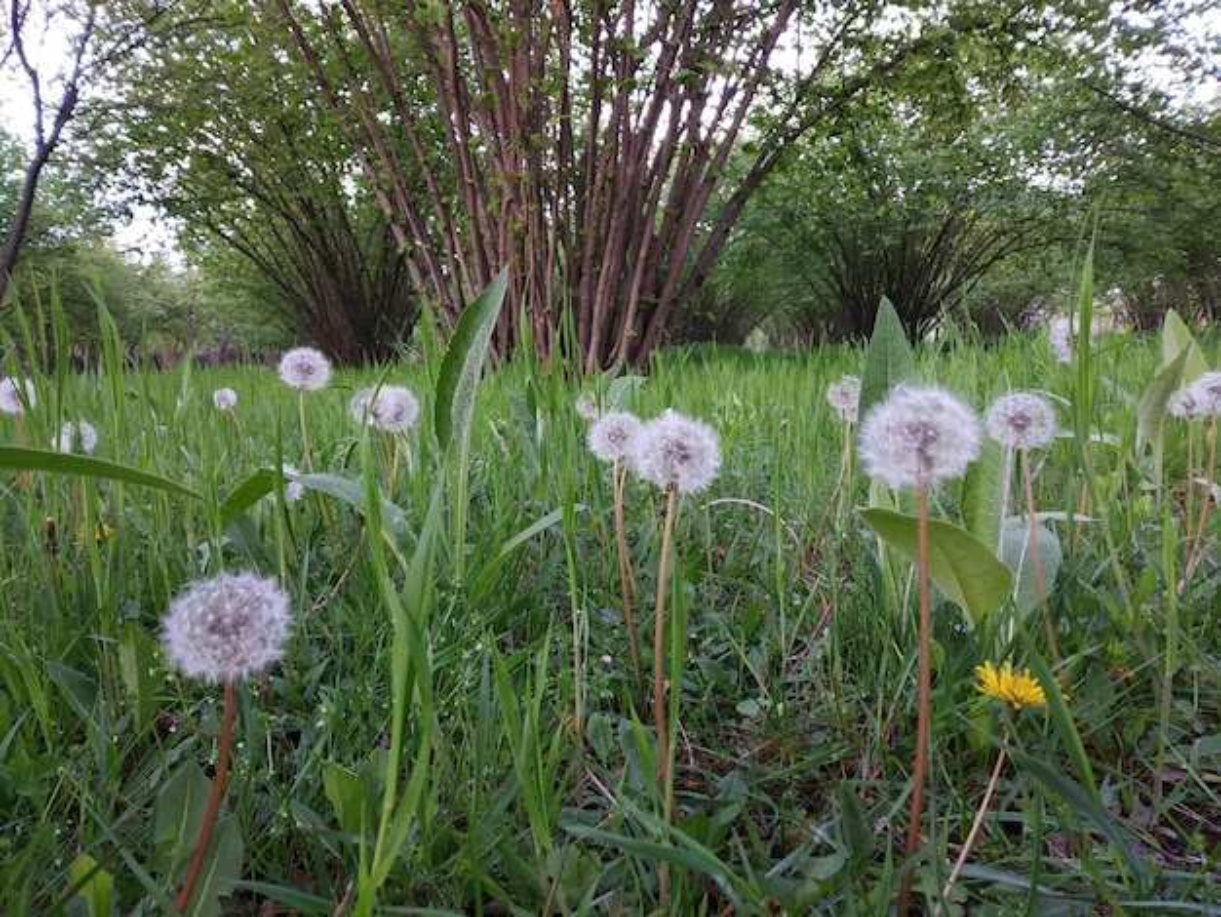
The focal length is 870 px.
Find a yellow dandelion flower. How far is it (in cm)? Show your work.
Pixel: (1009, 685)
Opposite edges: (976, 672), (1046, 699)
Span in the image = sqrt((1046 - 976)^2 + (699 - 672)^2) = 75 px
True span ≈ 3.3 cm
Distance from the camera = focal length * true span / span in the image = 870 * 3.3 / 75 = 38.3 cm
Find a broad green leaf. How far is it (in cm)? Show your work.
Pixel: (313, 482)
Opposite edges: (233, 490), (402, 512)
Span in the image = sqrt((402 - 233)^2 + (512 - 490)^2) = 170 px
True span ≈ 9.2 cm
Distance from the camera = focal length * true span / span in the image = 870 * 9.2 / 170 = 47.1 cm
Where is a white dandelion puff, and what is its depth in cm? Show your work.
Pixel: (227, 627)
Opposite edges: (166, 646), (289, 607)
Span in the image = sqrt((289 - 166)^2 + (646 - 607)^2) = 129 px
True span ≈ 4.8 cm
Distance from the camera = focal length * true span / span in the image = 870 * 4.8 / 129 = 32.4 cm
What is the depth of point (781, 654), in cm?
51.1
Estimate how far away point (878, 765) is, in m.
0.41
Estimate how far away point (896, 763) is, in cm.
41.2
